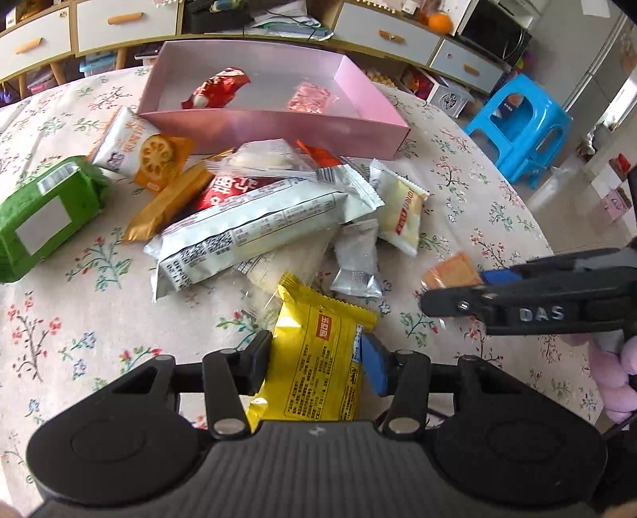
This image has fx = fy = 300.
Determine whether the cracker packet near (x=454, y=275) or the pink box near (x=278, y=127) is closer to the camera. the cracker packet
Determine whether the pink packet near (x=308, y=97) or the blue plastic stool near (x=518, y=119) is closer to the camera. the pink packet
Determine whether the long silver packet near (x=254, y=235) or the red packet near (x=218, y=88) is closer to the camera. the long silver packet
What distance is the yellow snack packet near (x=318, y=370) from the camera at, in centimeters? 13.5 cm
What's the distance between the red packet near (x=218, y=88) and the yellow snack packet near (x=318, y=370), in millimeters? 256 mm
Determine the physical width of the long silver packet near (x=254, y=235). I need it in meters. 0.034 m
